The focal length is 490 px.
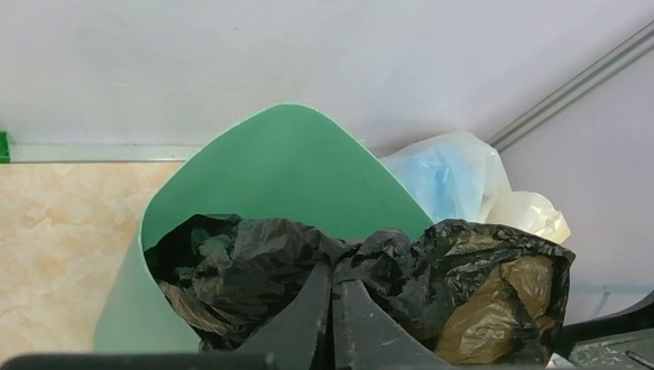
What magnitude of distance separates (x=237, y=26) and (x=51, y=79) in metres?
0.18

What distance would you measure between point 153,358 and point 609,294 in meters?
0.95

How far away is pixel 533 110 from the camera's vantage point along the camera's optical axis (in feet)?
3.06

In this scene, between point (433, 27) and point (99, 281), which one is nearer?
point (99, 281)

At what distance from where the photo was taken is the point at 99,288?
487 millimetres

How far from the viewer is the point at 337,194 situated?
0.43 meters

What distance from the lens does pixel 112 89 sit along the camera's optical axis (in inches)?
20.09

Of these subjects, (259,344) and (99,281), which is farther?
(99,281)

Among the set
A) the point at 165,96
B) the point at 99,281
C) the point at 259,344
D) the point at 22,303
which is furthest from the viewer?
the point at 165,96

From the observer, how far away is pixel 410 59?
2.127 ft

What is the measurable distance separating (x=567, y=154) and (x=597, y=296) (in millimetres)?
266

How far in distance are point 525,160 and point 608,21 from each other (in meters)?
0.31

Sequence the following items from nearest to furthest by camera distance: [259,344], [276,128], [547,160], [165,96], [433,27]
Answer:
[259,344]
[276,128]
[165,96]
[433,27]
[547,160]

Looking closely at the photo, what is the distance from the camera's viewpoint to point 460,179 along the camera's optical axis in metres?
0.69

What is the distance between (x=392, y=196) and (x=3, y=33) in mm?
350

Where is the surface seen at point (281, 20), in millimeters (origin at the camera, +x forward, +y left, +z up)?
(503, 47, 167)

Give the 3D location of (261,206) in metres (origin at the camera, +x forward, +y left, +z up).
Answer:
(0.465, 0.062, -0.021)

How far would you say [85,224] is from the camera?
51.1 centimetres

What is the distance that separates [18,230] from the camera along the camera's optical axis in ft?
1.56

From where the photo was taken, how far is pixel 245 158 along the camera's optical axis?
40.1 centimetres

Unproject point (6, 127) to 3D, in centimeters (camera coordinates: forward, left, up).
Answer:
(50.4, 33.1, 5.9)

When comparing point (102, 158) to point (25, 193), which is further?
point (102, 158)

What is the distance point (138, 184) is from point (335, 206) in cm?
25.9
